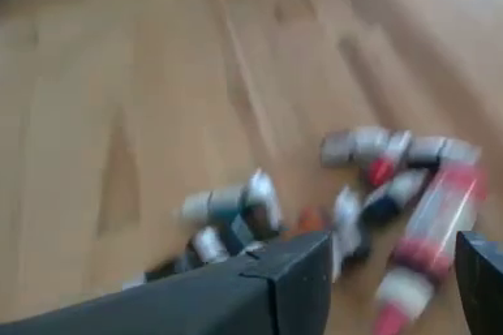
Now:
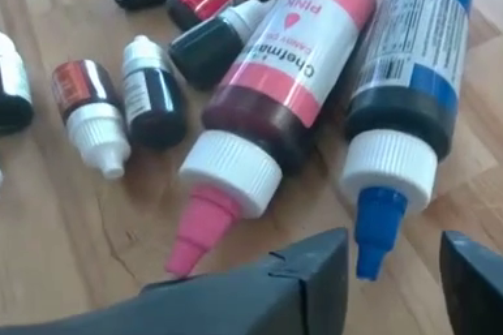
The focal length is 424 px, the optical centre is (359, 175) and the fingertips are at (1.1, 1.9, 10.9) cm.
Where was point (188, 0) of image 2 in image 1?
[372, 172]
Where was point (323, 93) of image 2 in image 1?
[453, 246]
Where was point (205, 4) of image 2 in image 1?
[382, 174]
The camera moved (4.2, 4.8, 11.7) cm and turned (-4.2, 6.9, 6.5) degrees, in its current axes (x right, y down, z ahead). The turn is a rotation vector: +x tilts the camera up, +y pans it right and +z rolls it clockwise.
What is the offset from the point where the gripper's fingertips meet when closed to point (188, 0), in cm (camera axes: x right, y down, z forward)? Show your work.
Match in image 1: (372, 172)
Lens distortion: small
With the camera's turn undone = (372, 172) rotated by (4.2, -6.9, -6.5) degrees = (319, 142)
Disparity in y = 142 − 0 = 142 px
Pixels from centre = 142 − 175 = -33 px
Depth = (focal length × move down − pixels from centre × move ahead) / disparity = (424 × 4.8 − (-33) × 11.7) / 142 = (2035.2 − (-386.1)) / 142 = 2421.3 / 142 = 17.1 cm
Right of the camera = (x − centre x) × depth / focal length = (188 − 359) × 17.1 / 424 = -6.9 cm
Down from the camera = (y − centre y) × depth / focal length = (0 − 175) × 17.1 / 424 = -7.1 cm
From the fingertips = (right, down, depth) − fingertips = (-6.9, -7.1, 17.1) − (1.1, 1.9, 10.9) = (-8.0, -9.0, 6.2) cm
Between the fingers? no
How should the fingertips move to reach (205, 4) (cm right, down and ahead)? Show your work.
Match in image 1: (382, 174)
Lens distortion: small
With the camera's turn undone = (382, 174) rotated by (4.2, -6.9, -6.5) degrees = (329, 143)
Disparity in y = 143 − 4 = 139 px
Pixels from centre = 143 − 175 = -32 px
Depth = (focal length × move down − pixels from centre × move ahead) / disparity = (424 × 4.8 − (-32) × 11.7) / 139 = (2035.2 − (-374.4)) / 139 = 2409.6 / 139 = 17.3 cm
Right of the camera ≈ -6.4 cm
Down from the camera ≈ -7.1 cm
From the fingertips = (right, down, depth) − fingertips = (-6.4, -7.1, 17.3) − (1.1, 1.9, 10.9) = (-7.5, -9.0, 6.4) cm
Between the fingers? no
